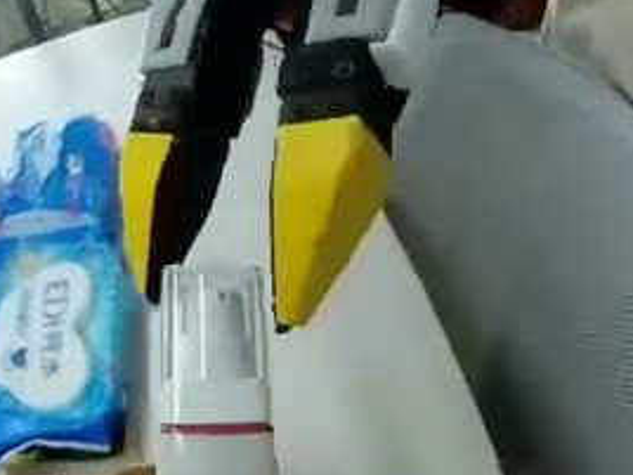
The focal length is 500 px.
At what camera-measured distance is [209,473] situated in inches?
4.01

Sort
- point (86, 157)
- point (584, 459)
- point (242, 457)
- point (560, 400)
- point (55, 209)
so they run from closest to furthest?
point (242, 457), point (584, 459), point (560, 400), point (55, 209), point (86, 157)

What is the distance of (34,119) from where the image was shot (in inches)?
20.30

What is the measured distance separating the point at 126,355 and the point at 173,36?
0.217 metres

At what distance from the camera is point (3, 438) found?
233 millimetres

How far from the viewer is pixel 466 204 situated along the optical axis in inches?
13.62

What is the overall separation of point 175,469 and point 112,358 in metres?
0.201

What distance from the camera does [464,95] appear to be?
0.331 metres

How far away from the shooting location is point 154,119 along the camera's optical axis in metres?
0.137

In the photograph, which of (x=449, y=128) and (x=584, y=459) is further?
(x=449, y=128)

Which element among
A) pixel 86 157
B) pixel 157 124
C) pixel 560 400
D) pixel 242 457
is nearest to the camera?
pixel 242 457

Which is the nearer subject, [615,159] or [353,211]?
[353,211]

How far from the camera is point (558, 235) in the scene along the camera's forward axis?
0.286 m

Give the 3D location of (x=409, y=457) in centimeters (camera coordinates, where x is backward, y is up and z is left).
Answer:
(-26.6, -12.4, -5.8)

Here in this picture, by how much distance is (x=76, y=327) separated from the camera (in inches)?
11.39

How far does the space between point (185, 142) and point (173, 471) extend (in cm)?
8.7

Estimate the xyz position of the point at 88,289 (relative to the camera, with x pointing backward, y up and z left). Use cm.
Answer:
(-31.0, -3.4, 15.3)

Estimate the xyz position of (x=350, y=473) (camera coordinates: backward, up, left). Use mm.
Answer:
(-259, -131, -24)

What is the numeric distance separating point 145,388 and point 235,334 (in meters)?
0.210

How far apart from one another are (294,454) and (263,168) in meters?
0.245

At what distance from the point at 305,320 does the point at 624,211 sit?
22.3 cm

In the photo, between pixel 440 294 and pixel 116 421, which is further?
pixel 440 294

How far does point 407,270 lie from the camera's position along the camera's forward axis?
35.3cm
